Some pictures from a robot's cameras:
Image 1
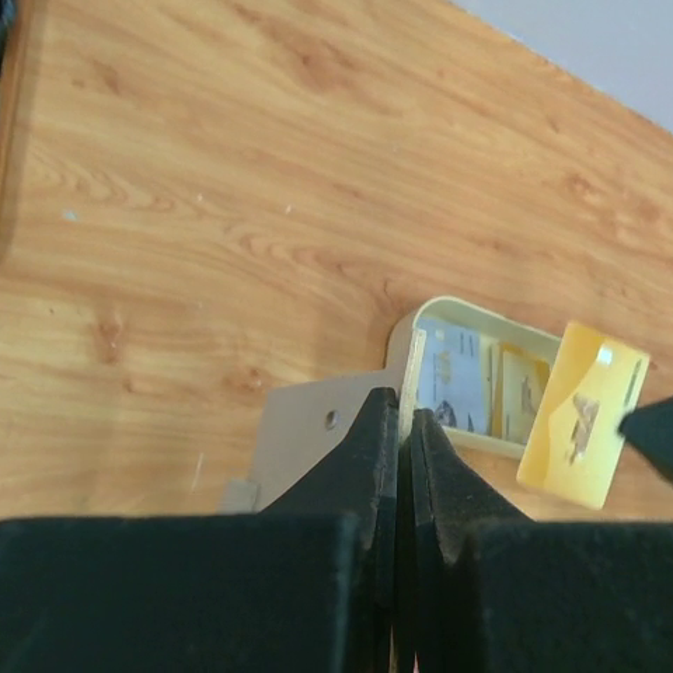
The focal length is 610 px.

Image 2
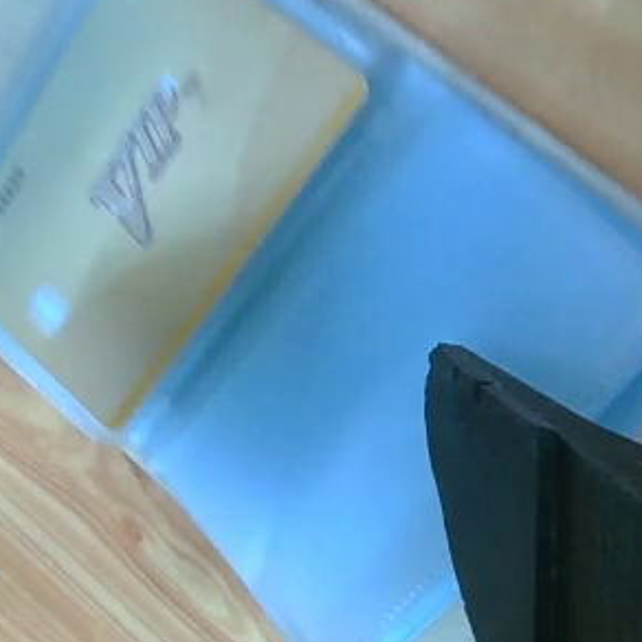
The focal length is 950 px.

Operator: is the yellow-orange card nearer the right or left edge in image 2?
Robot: left
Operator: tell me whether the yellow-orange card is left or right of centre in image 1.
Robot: right
